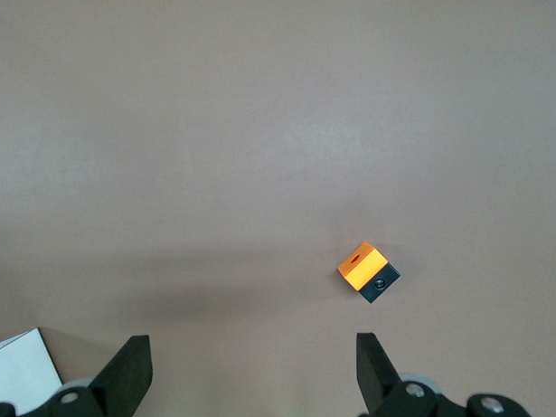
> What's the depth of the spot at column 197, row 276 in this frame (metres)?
0.660 m
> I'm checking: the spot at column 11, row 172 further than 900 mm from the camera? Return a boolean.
false
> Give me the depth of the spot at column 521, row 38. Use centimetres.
62.6 cm
